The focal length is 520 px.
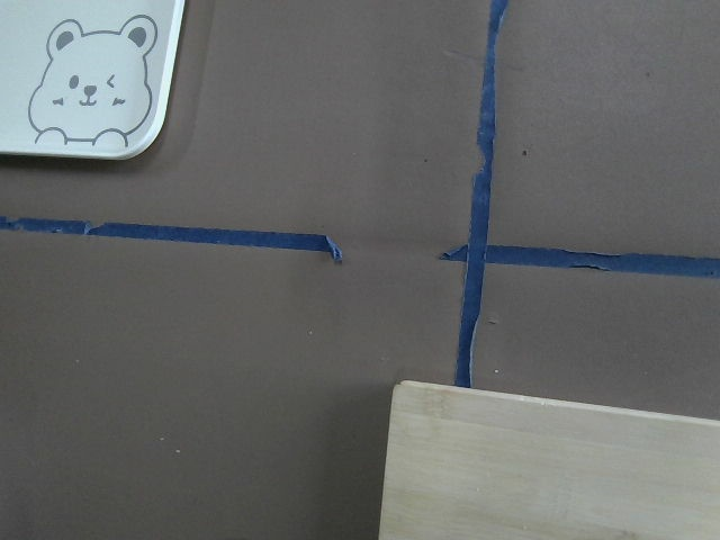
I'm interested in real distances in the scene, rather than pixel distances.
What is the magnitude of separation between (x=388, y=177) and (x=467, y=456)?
162 mm

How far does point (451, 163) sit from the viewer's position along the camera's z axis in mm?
302

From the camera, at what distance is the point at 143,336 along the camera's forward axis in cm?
34.6

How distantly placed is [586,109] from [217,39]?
0.246 meters

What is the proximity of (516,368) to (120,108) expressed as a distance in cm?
32.1

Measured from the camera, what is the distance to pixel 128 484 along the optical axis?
13.20 inches

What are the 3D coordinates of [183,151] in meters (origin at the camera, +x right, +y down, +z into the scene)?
(-0.122, -0.080, 0.356)

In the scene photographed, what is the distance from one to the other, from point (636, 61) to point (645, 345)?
0.499 ft

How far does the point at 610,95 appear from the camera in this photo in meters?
0.282

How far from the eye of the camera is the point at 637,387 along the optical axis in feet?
0.854

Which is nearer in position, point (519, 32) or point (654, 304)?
point (654, 304)

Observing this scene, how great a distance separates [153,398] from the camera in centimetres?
33.8

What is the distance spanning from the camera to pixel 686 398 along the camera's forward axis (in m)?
0.253

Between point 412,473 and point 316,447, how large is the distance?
0.062 meters

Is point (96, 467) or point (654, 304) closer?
point (654, 304)

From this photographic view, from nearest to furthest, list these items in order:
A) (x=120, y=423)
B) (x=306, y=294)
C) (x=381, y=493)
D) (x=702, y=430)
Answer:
1. (x=702, y=430)
2. (x=381, y=493)
3. (x=306, y=294)
4. (x=120, y=423)

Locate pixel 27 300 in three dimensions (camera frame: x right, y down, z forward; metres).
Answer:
(-0.243, 0.024, 0.378)

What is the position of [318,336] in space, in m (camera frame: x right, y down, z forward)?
(-0.025, 0.041, 0.311)

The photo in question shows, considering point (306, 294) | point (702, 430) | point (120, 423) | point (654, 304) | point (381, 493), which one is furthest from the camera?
point (120, 423)

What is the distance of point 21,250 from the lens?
0.386 m

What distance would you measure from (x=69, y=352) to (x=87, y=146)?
14.8 centimetres

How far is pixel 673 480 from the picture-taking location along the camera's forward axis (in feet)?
0.786
